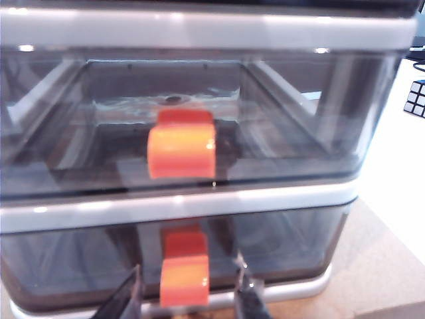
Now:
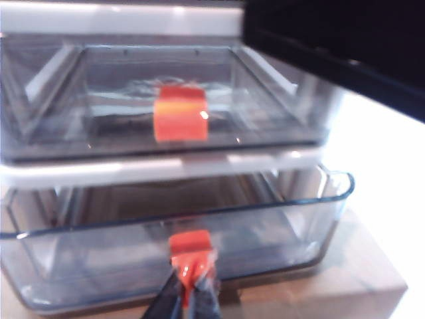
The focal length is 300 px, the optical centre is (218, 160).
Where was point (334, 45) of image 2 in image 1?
moved
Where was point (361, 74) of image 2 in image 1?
moved
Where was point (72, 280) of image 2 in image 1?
out of view
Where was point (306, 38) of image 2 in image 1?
moved
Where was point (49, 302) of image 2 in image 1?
out of view
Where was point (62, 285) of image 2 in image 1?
out of view
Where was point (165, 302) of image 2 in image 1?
on the gripper
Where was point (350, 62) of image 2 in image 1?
moved
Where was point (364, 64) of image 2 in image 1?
moved
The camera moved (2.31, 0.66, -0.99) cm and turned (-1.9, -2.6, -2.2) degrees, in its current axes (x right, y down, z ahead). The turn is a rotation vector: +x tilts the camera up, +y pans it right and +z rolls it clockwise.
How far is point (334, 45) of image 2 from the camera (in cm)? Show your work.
Match in image 1: it moved, so can't triangulate
Depth ≈ 8.6 cm
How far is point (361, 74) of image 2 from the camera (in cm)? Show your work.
Match in image 1: it moved, so can't triangulate
Depth ≈ 7.9 cm
